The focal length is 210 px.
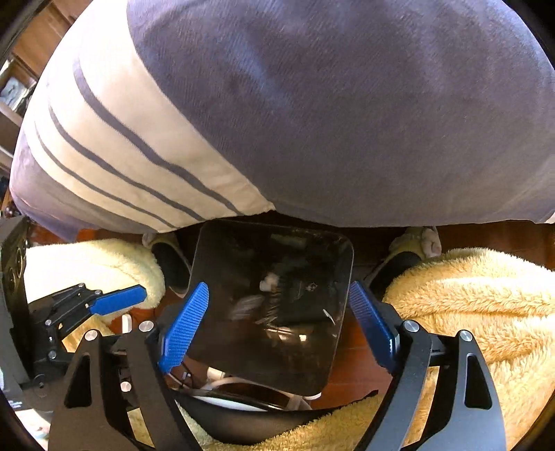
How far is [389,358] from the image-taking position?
0.062 meters

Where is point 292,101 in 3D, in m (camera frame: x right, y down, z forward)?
(0.006, -0.051, 0.075)

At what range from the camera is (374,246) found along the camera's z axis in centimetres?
39.7

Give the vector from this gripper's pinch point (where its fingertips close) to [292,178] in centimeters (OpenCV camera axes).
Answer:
(0.9, -7.0, 1.2)

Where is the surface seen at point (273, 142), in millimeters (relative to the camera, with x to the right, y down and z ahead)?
(-2, -44, 104)

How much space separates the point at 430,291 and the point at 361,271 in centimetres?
23.3

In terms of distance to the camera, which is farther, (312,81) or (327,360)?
(327,360)

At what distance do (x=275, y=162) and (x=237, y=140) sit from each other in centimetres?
2.9

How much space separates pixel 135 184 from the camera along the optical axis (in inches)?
6.21

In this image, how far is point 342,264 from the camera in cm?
21.9

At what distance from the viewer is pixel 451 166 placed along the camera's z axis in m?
0.090

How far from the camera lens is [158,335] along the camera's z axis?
0.068m

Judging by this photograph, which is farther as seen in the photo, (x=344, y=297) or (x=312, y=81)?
(x=344, y=297)

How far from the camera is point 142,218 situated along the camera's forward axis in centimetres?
24.0

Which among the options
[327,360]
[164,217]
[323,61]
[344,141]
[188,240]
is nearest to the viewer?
[323,61]

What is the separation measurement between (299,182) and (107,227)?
329 millimetres

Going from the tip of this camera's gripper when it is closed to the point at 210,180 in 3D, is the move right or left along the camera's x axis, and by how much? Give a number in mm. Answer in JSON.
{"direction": "left", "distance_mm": 55}

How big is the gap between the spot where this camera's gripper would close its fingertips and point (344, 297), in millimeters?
112

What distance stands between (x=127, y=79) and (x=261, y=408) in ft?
1.219

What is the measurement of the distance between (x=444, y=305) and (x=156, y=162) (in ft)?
0.919

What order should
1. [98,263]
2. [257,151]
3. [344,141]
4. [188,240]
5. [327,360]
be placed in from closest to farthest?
[344,141], [257,151], [327,360], [98,263], [188,240]

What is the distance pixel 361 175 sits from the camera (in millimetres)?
122

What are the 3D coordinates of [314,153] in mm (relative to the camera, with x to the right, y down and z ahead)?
(20, -40, 108)

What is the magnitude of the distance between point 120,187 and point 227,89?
15.6 cm

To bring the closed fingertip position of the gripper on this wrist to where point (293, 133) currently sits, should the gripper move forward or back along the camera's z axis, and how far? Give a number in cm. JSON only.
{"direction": "back", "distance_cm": 3.5}

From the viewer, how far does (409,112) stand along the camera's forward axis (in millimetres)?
67

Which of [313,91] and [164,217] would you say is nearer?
[313,91]
